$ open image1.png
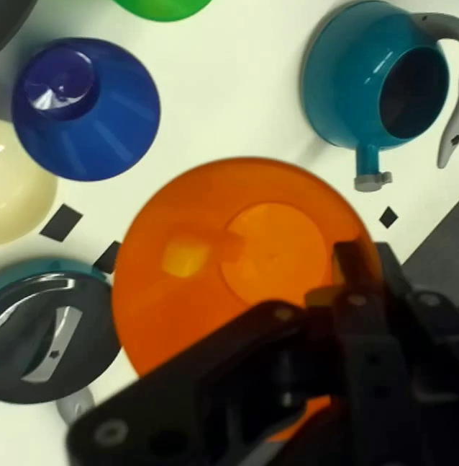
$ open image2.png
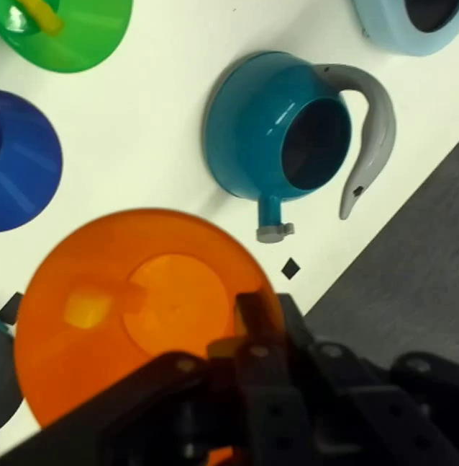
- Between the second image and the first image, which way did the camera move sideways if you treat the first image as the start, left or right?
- Right
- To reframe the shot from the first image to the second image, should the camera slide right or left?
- Right
